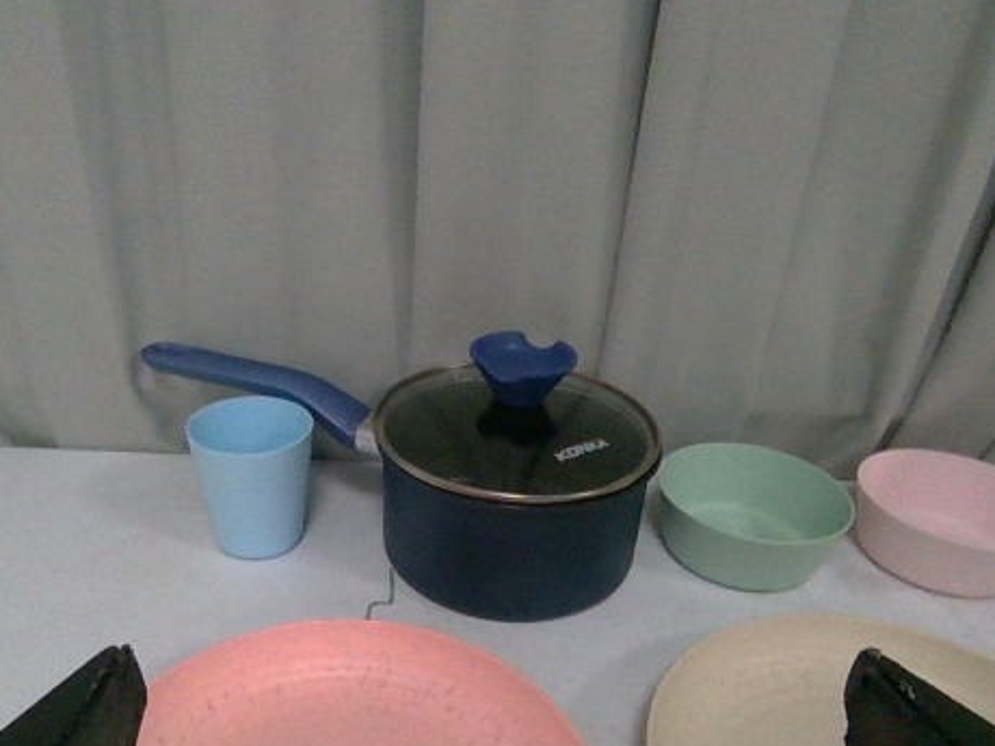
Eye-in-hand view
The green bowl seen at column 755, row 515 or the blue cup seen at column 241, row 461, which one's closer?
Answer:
The blue cup.
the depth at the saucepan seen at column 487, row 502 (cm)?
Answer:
46.1 cm.
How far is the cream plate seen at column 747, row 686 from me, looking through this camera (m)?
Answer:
0.448 m.
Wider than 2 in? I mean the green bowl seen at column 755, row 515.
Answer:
Yep.
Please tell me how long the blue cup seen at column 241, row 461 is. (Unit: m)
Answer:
0.104 m.
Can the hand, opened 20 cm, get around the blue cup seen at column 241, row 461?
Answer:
Yep.
